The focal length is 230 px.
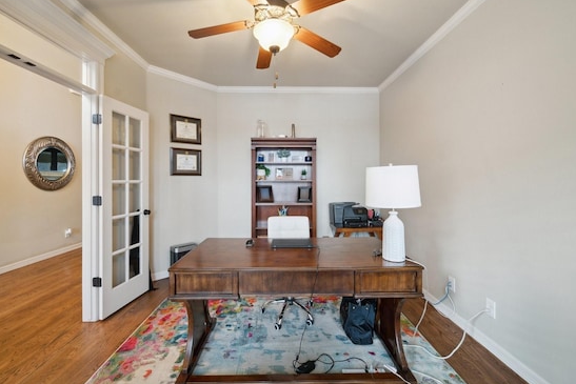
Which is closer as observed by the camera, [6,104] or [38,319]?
[38,319]

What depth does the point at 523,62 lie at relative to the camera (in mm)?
1321

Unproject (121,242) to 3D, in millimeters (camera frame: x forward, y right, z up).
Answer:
(2500, -1657, -496)

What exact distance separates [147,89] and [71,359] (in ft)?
8.71

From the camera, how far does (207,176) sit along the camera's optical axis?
3.42 meters

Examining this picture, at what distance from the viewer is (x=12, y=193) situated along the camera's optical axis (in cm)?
342

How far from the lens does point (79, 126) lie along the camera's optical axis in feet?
14.2

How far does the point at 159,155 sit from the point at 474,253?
11.2ft

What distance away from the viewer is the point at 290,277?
1376mm

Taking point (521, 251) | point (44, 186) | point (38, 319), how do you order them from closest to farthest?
1. point (521, 251)
2. point (38, 319)
3. point (44, 186)

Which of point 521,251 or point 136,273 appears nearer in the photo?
point 521,251

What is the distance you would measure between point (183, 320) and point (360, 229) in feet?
6.84

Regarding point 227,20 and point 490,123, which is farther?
point 227,20

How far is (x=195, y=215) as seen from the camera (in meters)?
3.32

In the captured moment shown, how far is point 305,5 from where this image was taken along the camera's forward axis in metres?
1.34

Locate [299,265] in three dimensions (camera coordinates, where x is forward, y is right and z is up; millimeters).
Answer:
(1378, 76, -420)

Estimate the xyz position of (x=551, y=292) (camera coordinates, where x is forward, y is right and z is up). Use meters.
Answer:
(1.26, 1.48, -0.56)

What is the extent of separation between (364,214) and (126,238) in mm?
2664

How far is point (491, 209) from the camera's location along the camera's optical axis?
160 cm

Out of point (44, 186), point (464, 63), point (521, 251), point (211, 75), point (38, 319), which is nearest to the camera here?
point (521, 251)

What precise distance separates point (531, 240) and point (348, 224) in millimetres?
1774

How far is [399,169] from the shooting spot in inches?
50.9

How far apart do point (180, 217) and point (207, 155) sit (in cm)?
92
